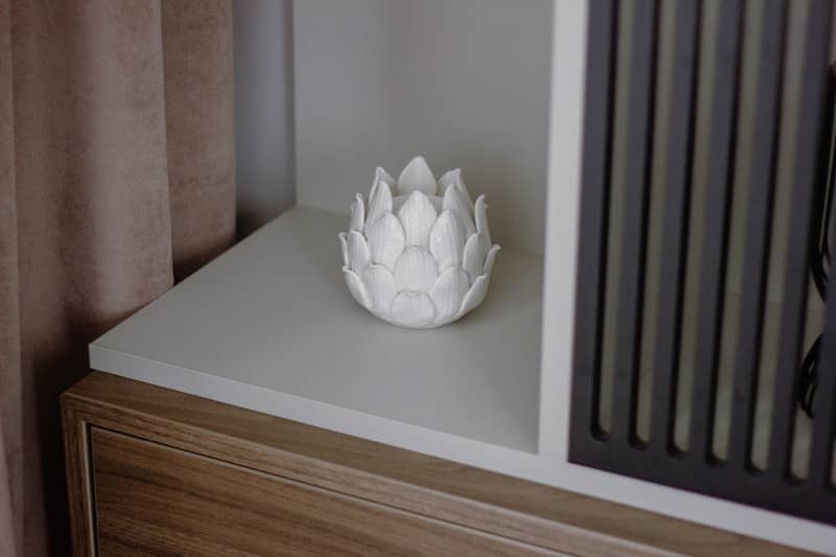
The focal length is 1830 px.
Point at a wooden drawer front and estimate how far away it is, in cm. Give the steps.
Location: (251, 512)
Opposite edges: (94, 487), (555, 553)
Size in pixels = √((555 - 94)² + (553 - 487)²) = 466 px
Actual size ≈ 36.2 cm
Distance = focal length × actual size / size in pixels = 1830 × 36.2 / 466 = 142.2 cm
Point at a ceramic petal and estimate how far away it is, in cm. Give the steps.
Location: (447, 240)
Opposite edges: (443, 270), (448, 211)
Size in pixels = √((448 - 443)² + (270 - 211)²) = 59 px
Actual size ≈ 4.7 cm
Distance = focal length × actual size / size in pixels = 1830 × 4.7 / 59 = 145.8 cm
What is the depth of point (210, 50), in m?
1.62
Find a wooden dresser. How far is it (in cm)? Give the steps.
Location: (318, 492)
Opposite edges: (67, 456), (793, 550)
Size in pixels = √((793 - 67)² + (550 - 456)²) = 732 px
Actual size ≈ 55.9 cm
Distance = focal length × actual size / size in pixels = 1830 × 55.9 / 732 = 139.8 cm
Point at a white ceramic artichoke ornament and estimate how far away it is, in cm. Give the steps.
Location: (417, 249)
Opposite edges: (417, 157), (419, 326)
Size in pixels = √((419 - 417)² + (326 - 157)²) = 169 px
Actual size ≈ 13.7 cm
Distance = focal length × actual size / size in pixels = 1830 × 13.7 / 169 = 148.3 cm
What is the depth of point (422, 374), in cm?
144.3
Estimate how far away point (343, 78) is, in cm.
170.2
